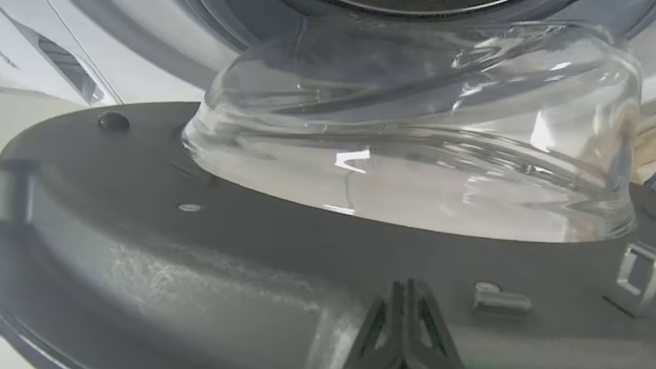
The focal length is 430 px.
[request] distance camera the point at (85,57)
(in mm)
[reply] 415 mm
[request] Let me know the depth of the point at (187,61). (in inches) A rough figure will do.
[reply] 17 in
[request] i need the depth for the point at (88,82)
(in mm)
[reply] 458 mm
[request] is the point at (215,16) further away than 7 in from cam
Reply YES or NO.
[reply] YES
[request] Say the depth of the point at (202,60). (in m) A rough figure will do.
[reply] 0.43 m
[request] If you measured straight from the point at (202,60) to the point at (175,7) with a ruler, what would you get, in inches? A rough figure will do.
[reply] 3 in
